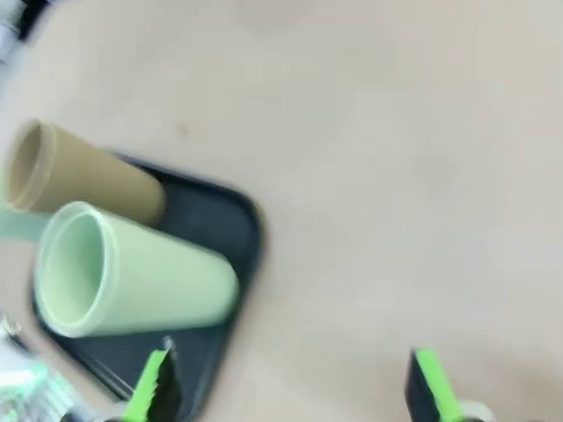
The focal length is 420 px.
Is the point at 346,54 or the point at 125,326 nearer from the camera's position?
the point at 125,326

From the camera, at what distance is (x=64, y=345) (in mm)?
473

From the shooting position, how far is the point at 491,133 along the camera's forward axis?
31.4 centimetres

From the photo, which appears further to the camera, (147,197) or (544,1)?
(147,197)

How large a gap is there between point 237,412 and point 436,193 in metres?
0.260

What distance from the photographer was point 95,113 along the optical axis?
560 millimetres

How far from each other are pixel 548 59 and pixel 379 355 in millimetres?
295

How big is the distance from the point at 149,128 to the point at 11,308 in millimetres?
378

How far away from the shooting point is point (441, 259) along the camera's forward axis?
31.0 centimetres

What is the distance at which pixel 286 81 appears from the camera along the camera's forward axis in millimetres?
418

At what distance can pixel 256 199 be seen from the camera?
398mm

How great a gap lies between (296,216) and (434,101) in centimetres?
16.0

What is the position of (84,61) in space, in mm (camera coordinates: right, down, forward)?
(-326, -254, 621)

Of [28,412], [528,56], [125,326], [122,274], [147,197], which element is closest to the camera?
[122,274]

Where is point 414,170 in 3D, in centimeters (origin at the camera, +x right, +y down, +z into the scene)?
(11.0, -3.5, 33.7)

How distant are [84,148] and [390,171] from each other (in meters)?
0.273

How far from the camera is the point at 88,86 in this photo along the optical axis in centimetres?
59.0

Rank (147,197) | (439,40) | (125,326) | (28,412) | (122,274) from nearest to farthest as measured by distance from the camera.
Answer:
(122,274) → (125,326) → (439,40) → (147,197) → (28,412)

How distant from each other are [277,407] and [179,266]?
15.1 cm

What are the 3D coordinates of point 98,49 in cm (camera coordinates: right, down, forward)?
(-29.6, -26.7, 60.9)

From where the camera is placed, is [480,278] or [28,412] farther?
[28,412]

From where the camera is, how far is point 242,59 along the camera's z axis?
45.3 centimetres

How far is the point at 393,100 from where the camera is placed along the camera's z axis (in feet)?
1.181
